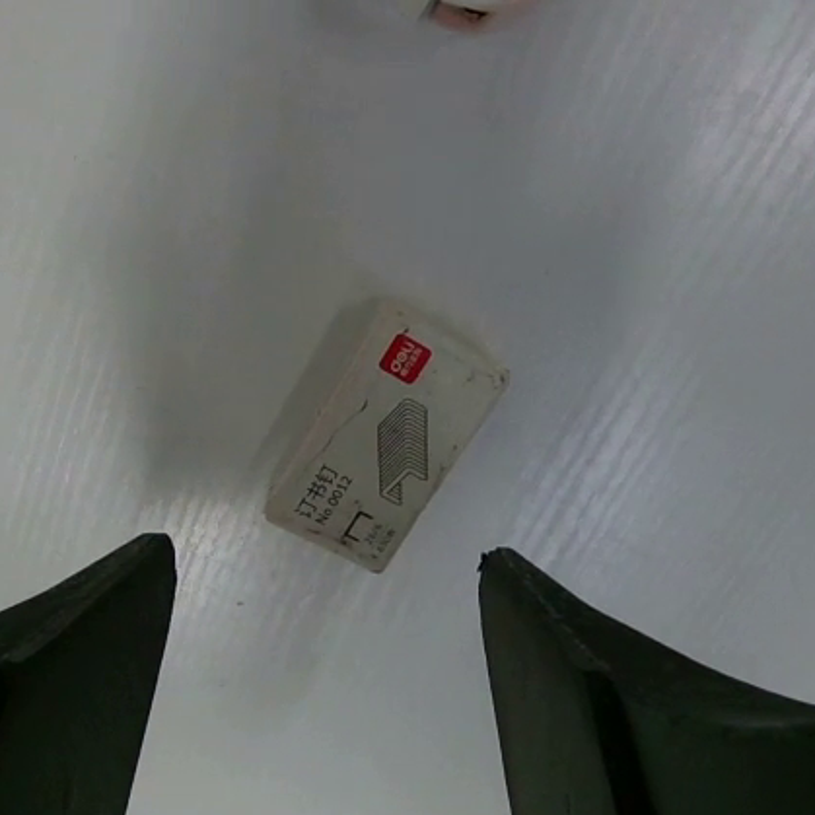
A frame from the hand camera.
With respect to the gripper tips, the lateral displacement of the small white box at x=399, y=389 is 15 mm to the right.
